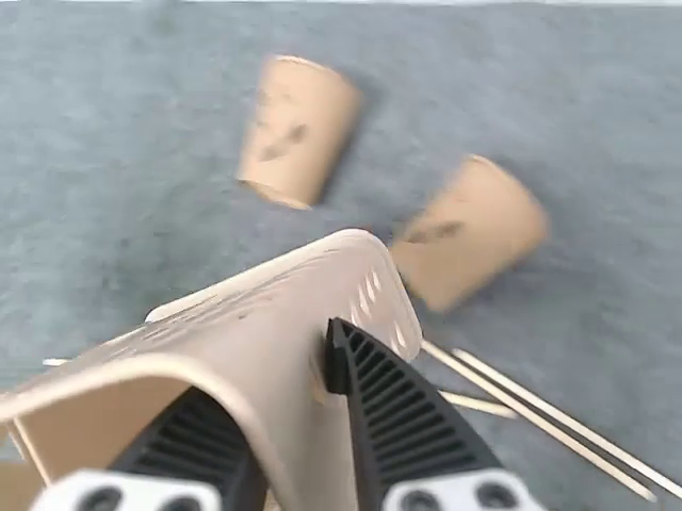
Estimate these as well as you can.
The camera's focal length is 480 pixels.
the spot at pixel (504, 278) vs the spot at pixel (140, 459) nearer: The spot at pixel (140, 459)
the spot at pixel (412, 456) vs the spot at pixel (206, 188) nearer: The spot at pixel (412, 456)
the spot at pixel (144, 126) vs the spot at pixel (619, 166) nearer: The spot at pixel (619, 166)
the spot at pixel (571, 484) depth from viewpoint: 0.300m
real distance the spot at pixel (140, 459) to the spot at pixel (504, 278): 0.296m
distance the spot at pixel (206, 188) to the spot at pixel (571, 484): 0.332m
point-to-point distance the spot at pixel (412, 456)–the spot at pixel (619, 166): 0.337m
